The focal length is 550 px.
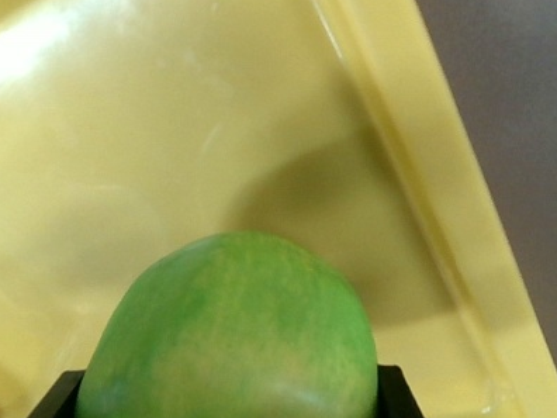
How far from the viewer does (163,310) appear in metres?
0.127

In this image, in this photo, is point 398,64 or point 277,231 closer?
point 398,64

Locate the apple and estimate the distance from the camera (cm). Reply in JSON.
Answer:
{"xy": [229, 379], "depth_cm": 11.6}

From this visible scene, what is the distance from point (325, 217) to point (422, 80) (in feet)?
0.234

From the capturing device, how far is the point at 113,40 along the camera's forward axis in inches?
6.32

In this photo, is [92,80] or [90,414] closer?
[90,414]

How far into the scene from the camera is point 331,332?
0.129m

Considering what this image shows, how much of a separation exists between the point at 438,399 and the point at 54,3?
0.670ft

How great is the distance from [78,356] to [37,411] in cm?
13.5

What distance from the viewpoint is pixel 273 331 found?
0.403ft

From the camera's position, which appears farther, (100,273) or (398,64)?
(100,273)

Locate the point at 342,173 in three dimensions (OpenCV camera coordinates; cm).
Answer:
(2.0, -1.1, 17.4)

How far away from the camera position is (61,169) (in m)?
0.193

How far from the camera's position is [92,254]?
21.6cm

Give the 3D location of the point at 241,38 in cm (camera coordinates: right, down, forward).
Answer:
(-1.1, -4.9, 15.4)

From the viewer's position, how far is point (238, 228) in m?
0.194

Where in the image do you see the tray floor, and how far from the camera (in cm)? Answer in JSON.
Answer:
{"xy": [165, 125], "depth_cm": 17.5}

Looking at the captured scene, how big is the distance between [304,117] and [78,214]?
3.84 inches

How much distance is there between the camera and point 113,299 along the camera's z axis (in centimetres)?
22.9
